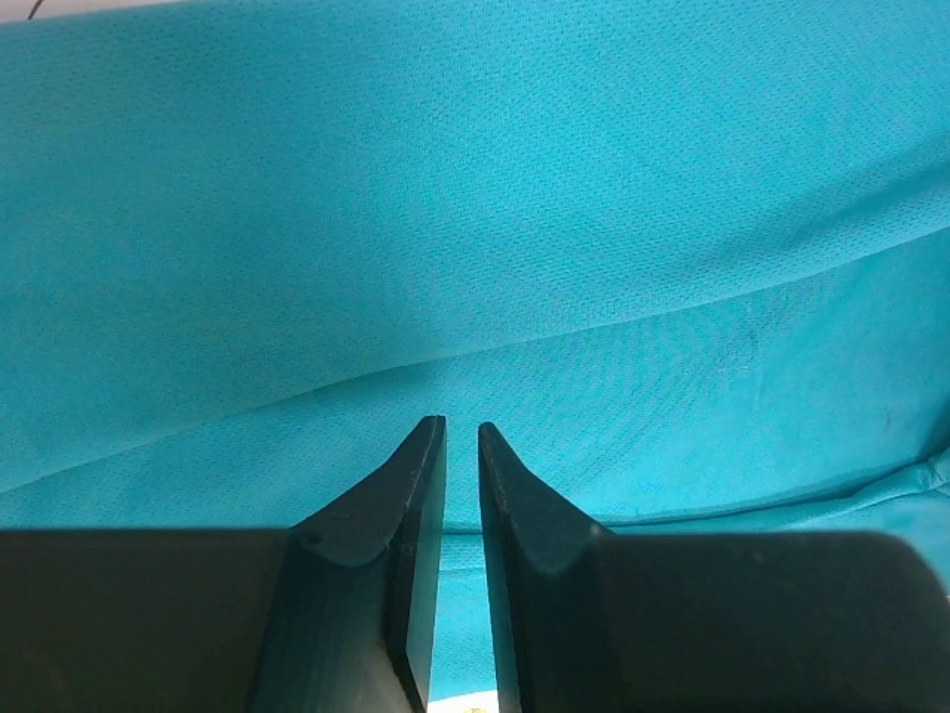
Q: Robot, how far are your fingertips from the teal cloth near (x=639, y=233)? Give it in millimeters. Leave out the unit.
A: 75
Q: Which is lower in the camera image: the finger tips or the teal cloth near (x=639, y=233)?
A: the finger tips
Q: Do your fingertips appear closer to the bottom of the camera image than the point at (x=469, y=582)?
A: no
